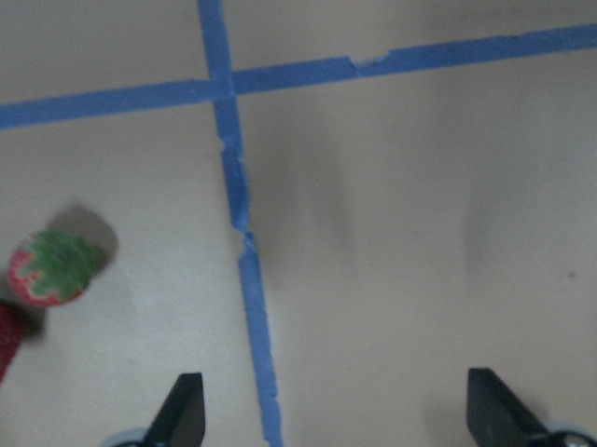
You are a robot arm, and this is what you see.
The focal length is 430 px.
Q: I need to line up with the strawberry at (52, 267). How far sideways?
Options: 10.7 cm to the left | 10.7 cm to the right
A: 10.7 cm to the left
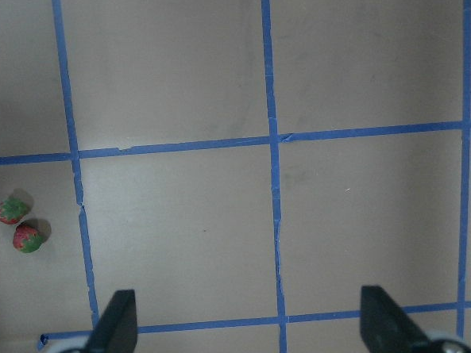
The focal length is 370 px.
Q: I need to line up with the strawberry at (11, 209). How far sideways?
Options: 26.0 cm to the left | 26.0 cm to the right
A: 26.0 cm to the left
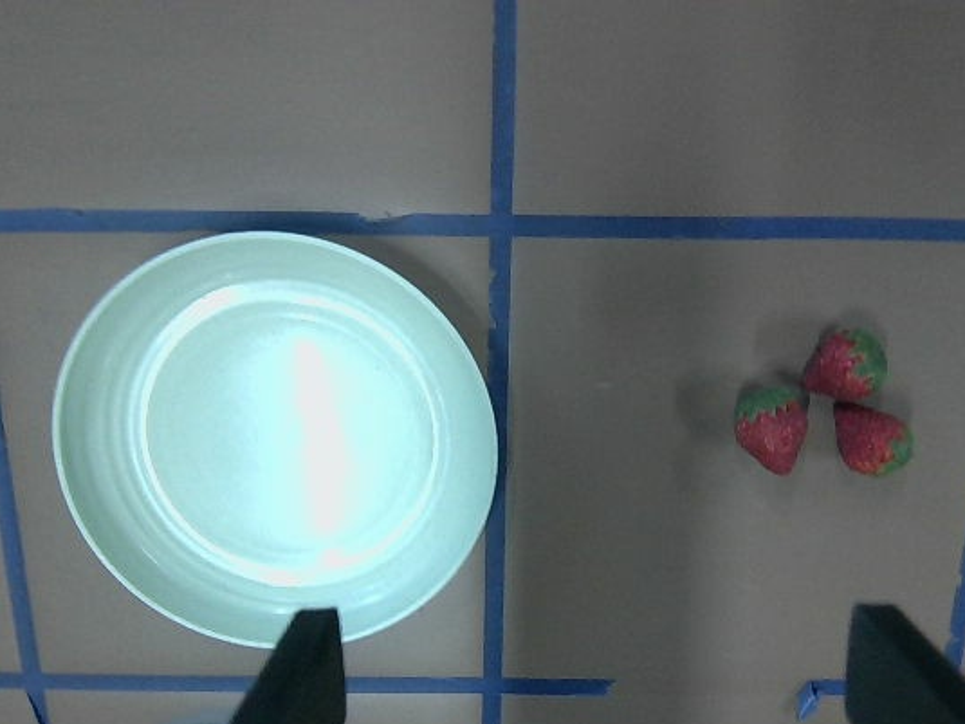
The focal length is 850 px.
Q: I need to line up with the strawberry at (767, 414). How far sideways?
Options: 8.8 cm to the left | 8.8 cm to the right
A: 8.8 cm to the right
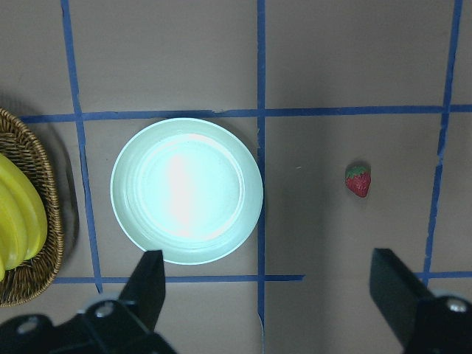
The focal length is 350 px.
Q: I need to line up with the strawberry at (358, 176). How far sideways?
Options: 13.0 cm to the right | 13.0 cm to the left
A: 13.0 cm to the right
